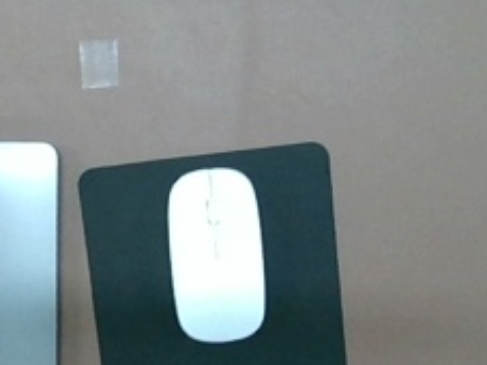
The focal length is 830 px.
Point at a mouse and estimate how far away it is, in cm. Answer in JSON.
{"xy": [211, 209], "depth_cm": 54.0}
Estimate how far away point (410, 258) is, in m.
0.540
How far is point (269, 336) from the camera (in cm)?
55.2
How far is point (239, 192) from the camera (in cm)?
53.7
